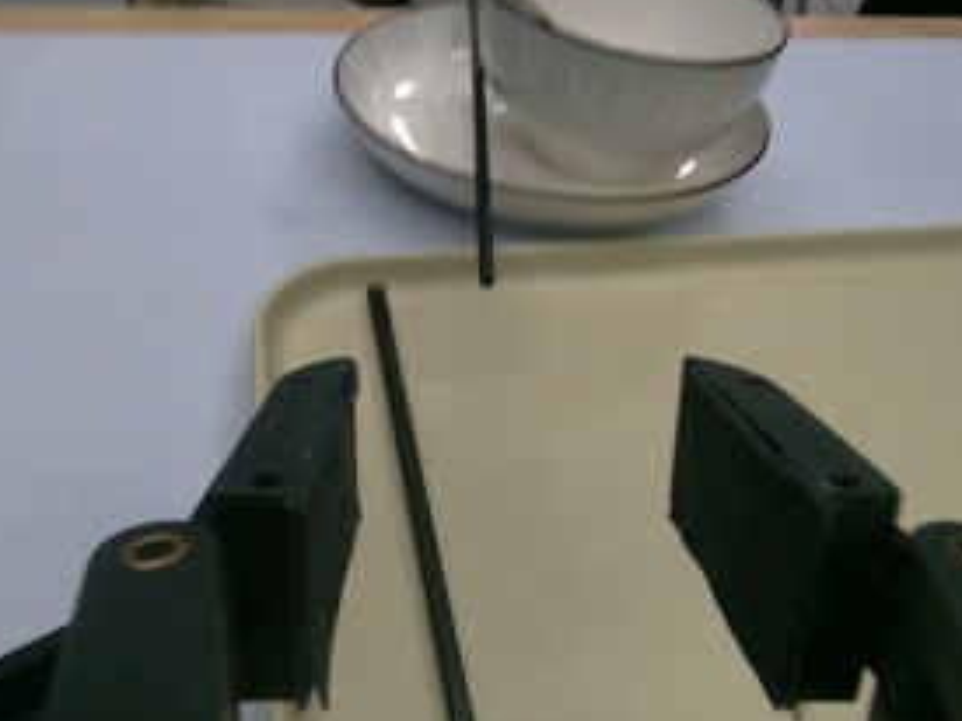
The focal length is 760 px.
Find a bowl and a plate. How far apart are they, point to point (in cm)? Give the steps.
Bowl: at (624, 85), depth ≈ 25.2 cm
Plate: at (404, 78), depth ≈ 35.0 cm
Offset in the image plane ≈ 8.8 cm
Depth offset = 35.0 − 25.2 = 9.8 cm
Straight-line distance = √(offset in the image plane² + depth offset²) = √(8.8² + 9.8²) = 13.2 cm
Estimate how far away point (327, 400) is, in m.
0.09
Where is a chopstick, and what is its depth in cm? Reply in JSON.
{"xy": [418, 505], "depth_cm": 19.3}
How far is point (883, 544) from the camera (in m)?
0.07
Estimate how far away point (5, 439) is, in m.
0.20
